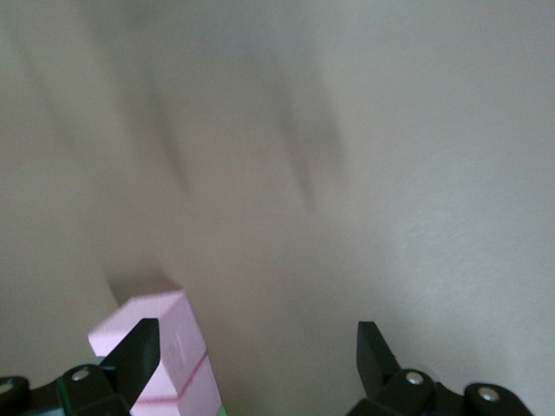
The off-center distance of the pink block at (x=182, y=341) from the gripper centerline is 7.4 cm left.
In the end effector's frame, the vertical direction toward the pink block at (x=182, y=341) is down.
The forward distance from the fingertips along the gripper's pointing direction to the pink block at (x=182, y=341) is 11.8 cm.
